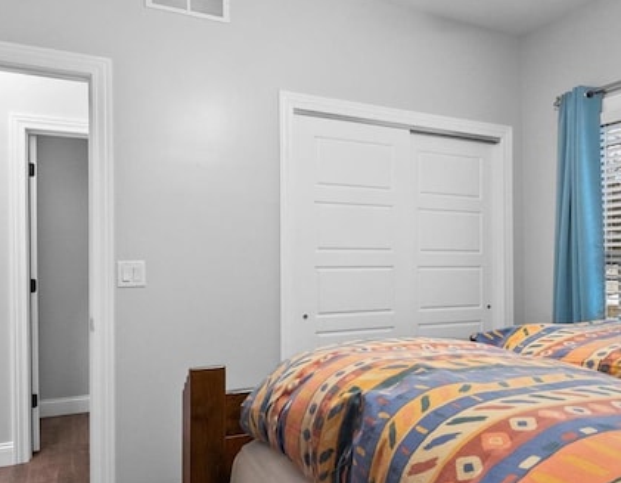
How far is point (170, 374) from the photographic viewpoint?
2623 mm

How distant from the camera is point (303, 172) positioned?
9.85ft

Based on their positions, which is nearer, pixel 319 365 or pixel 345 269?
pixel 319 365

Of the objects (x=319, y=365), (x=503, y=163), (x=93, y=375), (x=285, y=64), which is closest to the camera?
(x=319, y=365)

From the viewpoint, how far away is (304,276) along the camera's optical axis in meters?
2.96

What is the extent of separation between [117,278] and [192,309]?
38cm

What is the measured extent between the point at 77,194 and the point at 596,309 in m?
4.00

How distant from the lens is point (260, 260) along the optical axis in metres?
2.84

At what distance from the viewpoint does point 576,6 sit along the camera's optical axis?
323 cm

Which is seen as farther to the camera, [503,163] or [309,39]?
[503,163]

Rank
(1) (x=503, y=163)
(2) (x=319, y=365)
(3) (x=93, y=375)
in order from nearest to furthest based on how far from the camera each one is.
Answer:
(2) (x=319, y=365)
(3) (x=93, y=375)
(1) (x=503, y=163)

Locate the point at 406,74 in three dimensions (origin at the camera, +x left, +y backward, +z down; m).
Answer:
(-0.59, -3.26, -1.01)

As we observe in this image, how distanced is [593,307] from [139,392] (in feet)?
8.10

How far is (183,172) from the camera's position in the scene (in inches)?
107

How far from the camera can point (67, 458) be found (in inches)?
133

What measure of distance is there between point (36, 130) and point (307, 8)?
1.88 metres

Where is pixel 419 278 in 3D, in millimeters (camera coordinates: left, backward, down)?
(-686, -3311, 232)

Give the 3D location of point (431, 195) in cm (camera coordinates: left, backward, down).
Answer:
(-77, -339, -29)

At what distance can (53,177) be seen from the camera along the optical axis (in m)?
4.52

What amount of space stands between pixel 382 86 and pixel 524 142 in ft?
3.75

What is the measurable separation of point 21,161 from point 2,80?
1.65 feet

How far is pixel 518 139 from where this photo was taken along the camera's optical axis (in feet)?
11.9

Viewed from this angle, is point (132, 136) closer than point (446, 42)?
Yes
